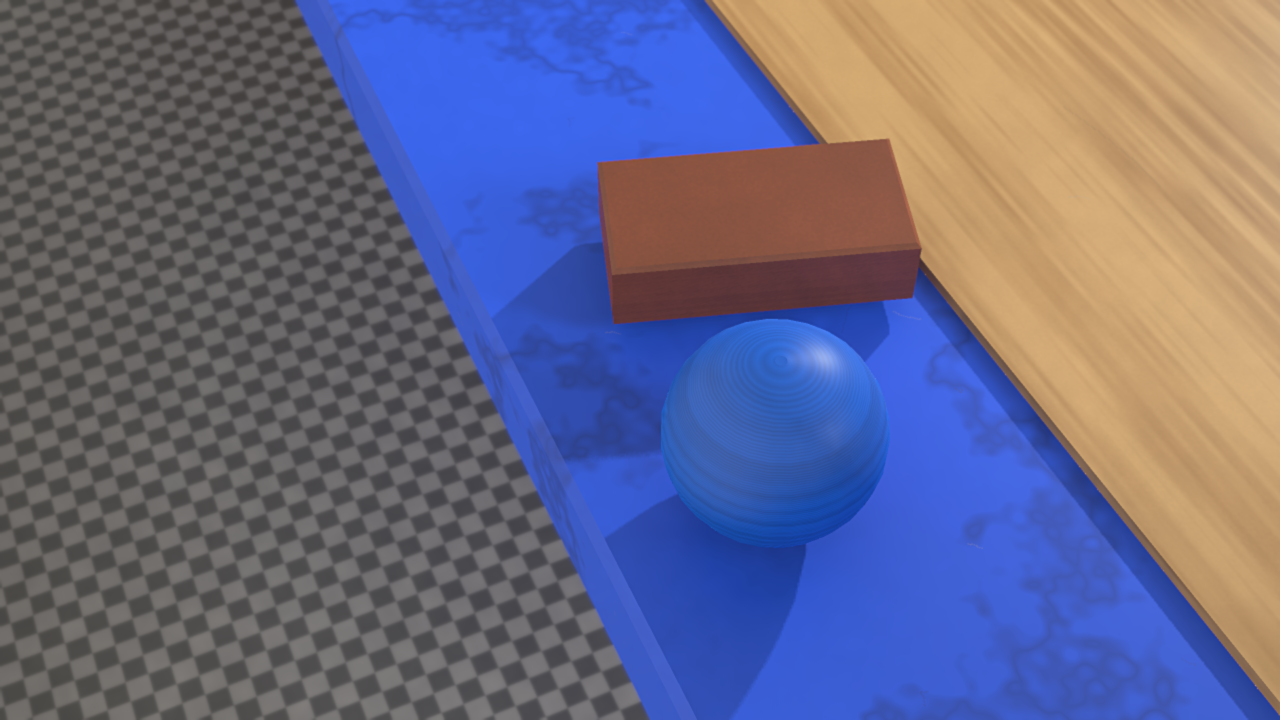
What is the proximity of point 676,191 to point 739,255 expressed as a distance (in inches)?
0.82

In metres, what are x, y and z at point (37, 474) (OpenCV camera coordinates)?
(-0.443, 0.084, 1.205)

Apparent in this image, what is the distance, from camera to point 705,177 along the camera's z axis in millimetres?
327

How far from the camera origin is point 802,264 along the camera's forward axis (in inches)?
12.43

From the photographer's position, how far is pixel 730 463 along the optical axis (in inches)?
10.58

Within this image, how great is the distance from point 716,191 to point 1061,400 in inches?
3.07

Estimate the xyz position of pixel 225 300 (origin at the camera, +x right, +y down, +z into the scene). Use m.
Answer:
(-0.331, -0.048, 1.311)

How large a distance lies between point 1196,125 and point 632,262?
0.446ft

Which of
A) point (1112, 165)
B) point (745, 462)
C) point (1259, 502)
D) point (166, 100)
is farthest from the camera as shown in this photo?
point (166, 100)

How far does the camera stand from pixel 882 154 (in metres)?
0.33

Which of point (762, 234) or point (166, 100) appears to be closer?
point (762, 234)

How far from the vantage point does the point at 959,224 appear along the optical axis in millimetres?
341

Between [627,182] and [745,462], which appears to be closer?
[745,462]

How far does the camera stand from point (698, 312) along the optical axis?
12.73 inches

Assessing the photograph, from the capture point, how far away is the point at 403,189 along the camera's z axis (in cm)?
36.7

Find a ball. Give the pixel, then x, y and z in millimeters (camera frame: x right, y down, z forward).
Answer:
(775,433), at (22, 12, 266)

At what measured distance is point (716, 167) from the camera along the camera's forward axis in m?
0.33

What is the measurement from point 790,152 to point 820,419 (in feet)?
0.27
